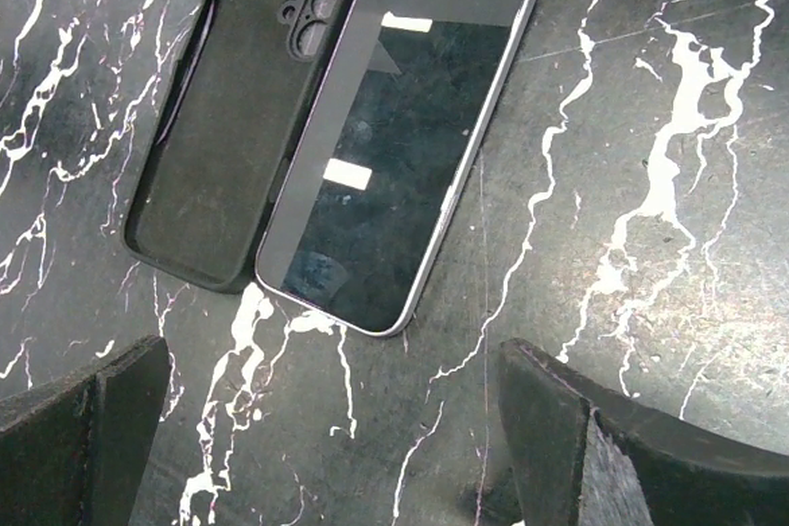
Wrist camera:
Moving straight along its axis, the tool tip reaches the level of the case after 15.6 centimetres.
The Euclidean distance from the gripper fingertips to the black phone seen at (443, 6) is 14.9 centimetres.
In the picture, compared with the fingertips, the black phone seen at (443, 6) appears higher.
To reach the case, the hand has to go left.
